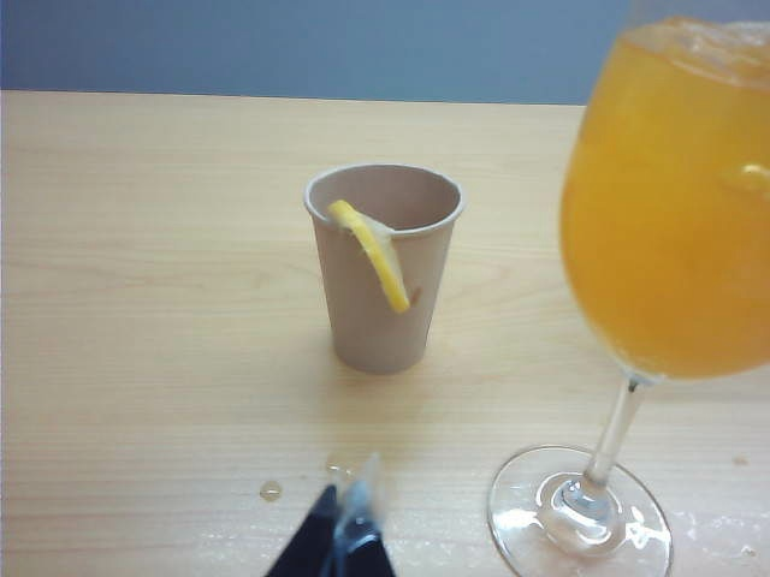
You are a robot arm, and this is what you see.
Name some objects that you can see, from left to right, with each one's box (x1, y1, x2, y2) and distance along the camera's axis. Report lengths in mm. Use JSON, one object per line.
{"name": "paper cup", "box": [304, 165, 464, 374], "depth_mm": 290}
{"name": "yellow lemon slice", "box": [327, 200, 410, 314], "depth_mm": 213}
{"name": "wine glass", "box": [487, 0, 770, 577], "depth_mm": 119}

